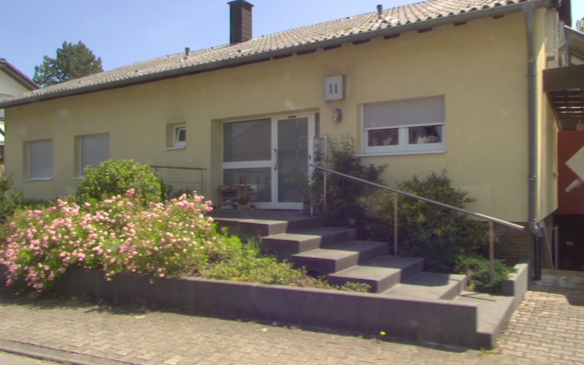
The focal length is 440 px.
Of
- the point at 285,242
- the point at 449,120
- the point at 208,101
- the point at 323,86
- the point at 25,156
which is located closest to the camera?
the point at 285,242

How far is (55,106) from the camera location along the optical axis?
14254 millimetres

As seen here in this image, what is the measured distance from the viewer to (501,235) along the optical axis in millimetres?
6930

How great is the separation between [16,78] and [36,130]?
9.33 meters

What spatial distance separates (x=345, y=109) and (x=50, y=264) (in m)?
5.37

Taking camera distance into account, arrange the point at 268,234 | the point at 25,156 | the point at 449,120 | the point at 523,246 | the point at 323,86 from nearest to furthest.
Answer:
1. the point at 268,234
2. the point at 523,246
3. the point at 449,120
4. the point at 323,86
5. the point at 25,156

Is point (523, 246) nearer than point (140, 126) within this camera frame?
Yes

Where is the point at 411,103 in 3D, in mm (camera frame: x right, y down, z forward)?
(2192, -1391, 7970)

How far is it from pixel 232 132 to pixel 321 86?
9.59ft

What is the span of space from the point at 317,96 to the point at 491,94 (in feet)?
11.0

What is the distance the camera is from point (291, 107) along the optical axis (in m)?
9.29

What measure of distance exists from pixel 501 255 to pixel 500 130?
1.97m

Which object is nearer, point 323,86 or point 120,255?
point 120,255

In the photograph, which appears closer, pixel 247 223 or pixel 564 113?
pixel 247 223

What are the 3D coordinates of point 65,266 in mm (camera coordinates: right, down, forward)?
(-3039, 1089, 6374)

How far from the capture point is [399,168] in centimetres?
793

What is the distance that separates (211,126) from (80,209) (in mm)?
3629

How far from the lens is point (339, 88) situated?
8426 millimetres

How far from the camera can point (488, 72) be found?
703 cm

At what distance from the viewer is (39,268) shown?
6.33 m

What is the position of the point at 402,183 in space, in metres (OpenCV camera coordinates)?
(2.00, 0.03, 7.87)

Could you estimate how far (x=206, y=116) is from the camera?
10684mm

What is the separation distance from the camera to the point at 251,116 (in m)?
10.0
